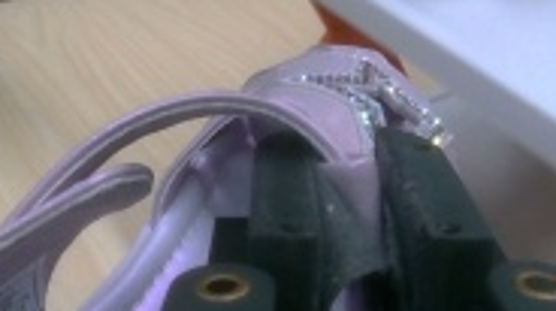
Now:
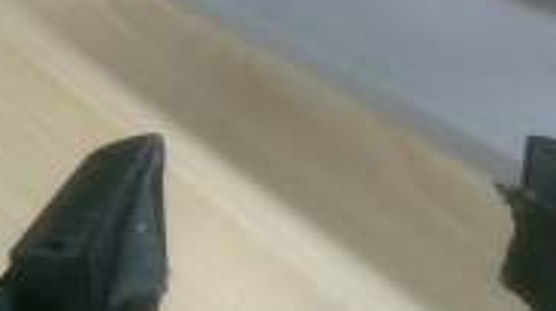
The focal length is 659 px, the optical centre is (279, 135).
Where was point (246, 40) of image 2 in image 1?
hidden
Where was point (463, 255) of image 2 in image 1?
out of view
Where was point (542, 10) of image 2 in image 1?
out of view
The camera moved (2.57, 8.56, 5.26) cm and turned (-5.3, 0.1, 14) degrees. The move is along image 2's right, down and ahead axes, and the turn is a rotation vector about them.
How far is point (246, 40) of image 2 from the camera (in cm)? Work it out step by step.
Match in image 1: hidden, so can't triangulate
Depth by eye ≈ 29.3 cm
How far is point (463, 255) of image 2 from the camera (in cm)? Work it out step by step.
Match in image 1: out of view, so can't triangulate
Depth by eye ≈ 20.1 cm
